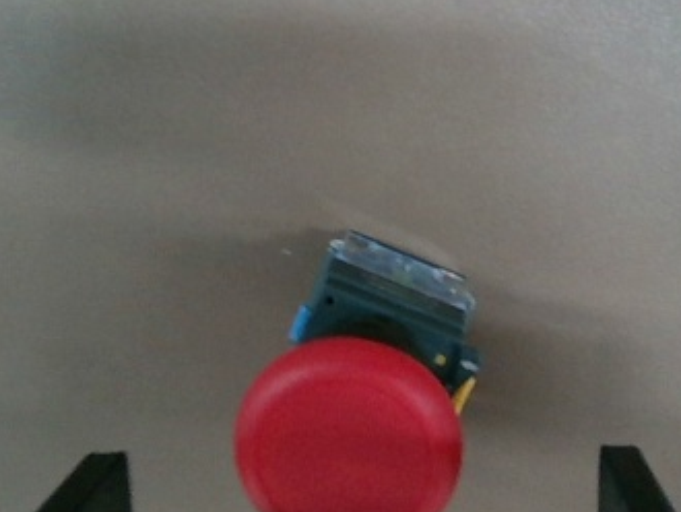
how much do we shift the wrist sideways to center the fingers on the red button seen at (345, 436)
left 0.3 centimetres
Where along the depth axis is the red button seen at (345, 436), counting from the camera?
14.3 centimetres
